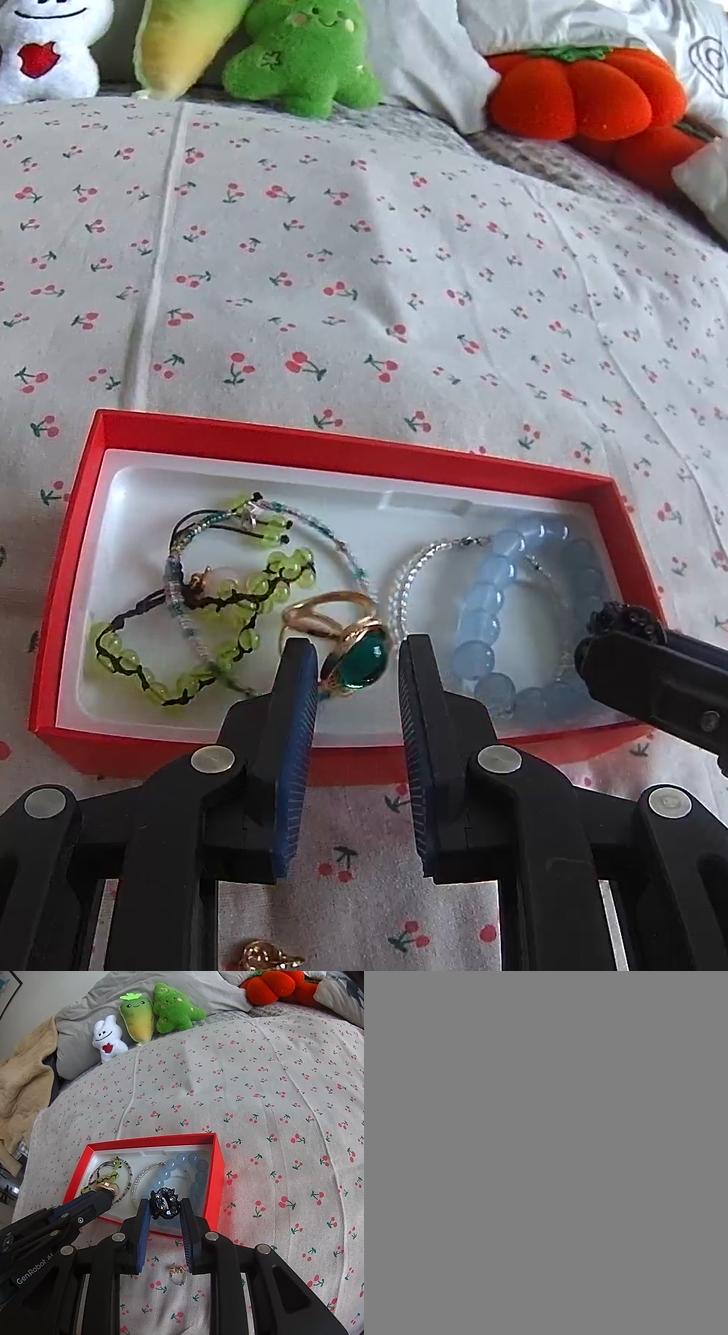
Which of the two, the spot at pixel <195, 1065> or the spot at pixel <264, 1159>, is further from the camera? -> spot at pixel <195, 1065>
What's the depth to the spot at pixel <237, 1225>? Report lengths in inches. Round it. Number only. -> 6
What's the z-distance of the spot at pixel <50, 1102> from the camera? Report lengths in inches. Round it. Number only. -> 26
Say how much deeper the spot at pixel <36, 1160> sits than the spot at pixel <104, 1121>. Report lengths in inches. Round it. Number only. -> 6
